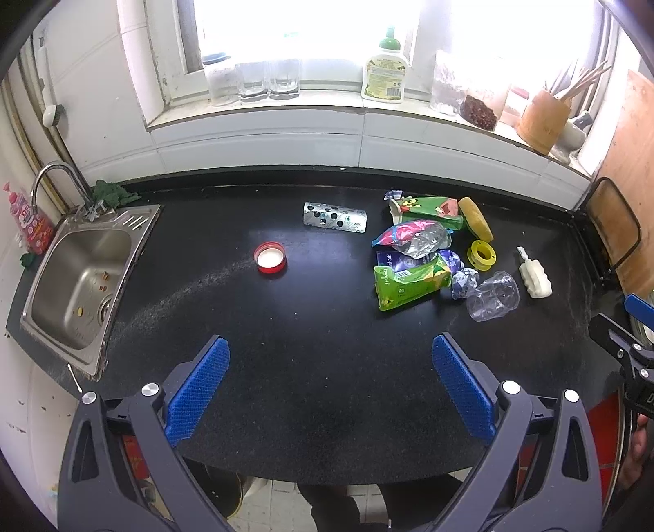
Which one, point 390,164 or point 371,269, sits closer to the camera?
point 371,269

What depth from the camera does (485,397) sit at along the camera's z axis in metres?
0.064

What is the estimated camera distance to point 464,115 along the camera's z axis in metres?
0.372

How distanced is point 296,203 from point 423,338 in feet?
1.083

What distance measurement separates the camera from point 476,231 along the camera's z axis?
0.380 m

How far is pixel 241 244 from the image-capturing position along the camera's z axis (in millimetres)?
416

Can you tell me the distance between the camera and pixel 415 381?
0.299m

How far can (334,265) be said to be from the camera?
0.397 m

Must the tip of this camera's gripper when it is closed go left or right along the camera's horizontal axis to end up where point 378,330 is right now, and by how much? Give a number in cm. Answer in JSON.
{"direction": "right", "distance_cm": 7.1}

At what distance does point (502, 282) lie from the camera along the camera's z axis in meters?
0.319

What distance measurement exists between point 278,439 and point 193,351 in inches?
6.75

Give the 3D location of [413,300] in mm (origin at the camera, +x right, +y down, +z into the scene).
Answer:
(131, 53, 367)

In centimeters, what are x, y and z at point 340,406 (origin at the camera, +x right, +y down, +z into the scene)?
(1.6, 17.7, 28.2)

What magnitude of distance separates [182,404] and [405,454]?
11.84 inches

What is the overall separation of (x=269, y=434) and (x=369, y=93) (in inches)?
21.93

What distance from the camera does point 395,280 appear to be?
32.8cm

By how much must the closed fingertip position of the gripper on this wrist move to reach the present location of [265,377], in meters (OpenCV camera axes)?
(-0.082, 0.111, 0.169)

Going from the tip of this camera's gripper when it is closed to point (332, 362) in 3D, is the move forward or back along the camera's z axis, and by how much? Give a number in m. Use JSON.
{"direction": "forward", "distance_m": 0.184}

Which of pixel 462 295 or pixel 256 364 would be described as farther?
pixel 462 295

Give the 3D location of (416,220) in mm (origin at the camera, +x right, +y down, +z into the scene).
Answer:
(145, -74, 388)

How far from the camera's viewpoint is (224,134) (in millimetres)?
410

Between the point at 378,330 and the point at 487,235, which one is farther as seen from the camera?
the point at 487,235

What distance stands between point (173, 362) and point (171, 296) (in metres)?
0.112

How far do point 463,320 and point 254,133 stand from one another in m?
0.491

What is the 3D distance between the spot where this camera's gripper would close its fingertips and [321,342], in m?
0.210

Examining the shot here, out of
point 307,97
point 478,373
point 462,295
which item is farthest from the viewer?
point 307,97

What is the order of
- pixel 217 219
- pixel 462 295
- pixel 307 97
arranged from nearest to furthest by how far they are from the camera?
pixel 462 295 < pixel 307 97 < pixel 217 219
